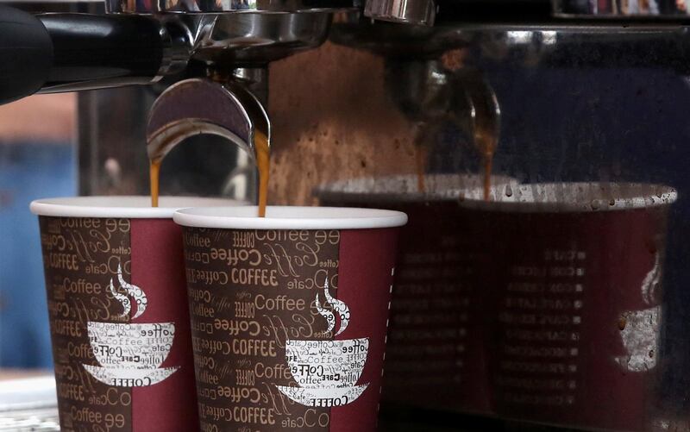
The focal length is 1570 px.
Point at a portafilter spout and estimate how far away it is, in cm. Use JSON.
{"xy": [210, 120], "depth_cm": 57.2}
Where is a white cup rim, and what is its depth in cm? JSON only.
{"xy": [289, 217], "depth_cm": 56.3}
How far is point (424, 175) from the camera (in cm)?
61.2
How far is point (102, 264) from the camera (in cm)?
55.5
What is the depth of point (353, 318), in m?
0.519
